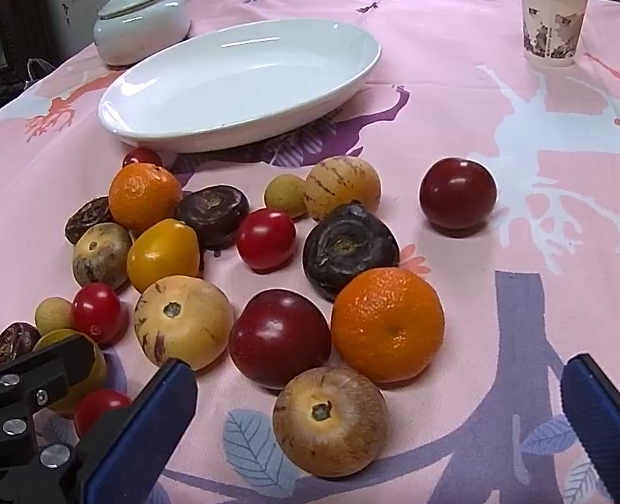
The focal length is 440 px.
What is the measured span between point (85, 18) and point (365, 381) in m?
1.62

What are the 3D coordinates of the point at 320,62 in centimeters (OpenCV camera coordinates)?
(0.6, -17.9, 39.5)

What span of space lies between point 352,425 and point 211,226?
139 millimetres

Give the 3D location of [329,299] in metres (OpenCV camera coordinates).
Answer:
(0.009, 0.023, 0.213)

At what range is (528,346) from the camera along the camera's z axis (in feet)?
0.57

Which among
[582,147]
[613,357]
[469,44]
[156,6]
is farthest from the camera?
[156,6]

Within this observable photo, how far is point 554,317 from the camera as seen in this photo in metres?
0.18

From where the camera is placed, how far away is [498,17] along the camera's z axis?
1.451ft

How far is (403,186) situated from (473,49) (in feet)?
0.77

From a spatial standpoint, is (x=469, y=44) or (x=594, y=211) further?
(x=469, y=44)

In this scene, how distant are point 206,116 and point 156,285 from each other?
0.20 m

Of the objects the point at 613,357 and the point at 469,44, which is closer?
the point at 613,357

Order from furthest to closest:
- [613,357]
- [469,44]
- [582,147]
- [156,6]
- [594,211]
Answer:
[156,6]
[469,44]
[582,147]
[594,211]
[613,357]

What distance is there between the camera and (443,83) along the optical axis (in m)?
0.35

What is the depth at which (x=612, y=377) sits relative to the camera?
15.0 centimetres

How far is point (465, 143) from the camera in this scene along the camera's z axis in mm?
282

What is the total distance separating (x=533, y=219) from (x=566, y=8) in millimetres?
235

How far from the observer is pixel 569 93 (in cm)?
30.6

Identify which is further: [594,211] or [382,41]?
[382,41]

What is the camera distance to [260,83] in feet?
1.27

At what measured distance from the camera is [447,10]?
0.47 meters

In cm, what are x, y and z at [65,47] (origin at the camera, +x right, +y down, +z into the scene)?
(-95.5, -73.8, 135.4)

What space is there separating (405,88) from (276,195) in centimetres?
17.4
